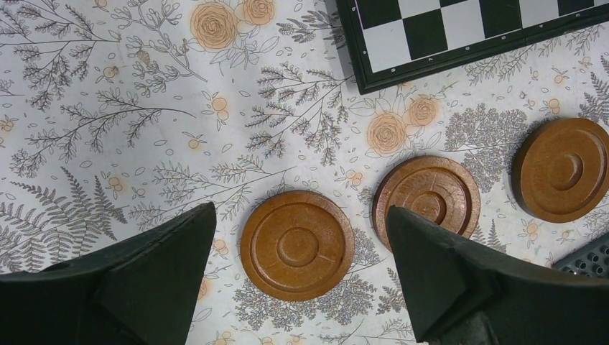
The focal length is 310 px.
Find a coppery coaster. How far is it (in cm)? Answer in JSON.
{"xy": [296, 240], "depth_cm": 29.7}
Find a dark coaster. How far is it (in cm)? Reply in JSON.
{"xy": [559, 169], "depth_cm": 31.7}
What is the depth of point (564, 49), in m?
0.30
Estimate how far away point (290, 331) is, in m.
0.32
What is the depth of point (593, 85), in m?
0.31
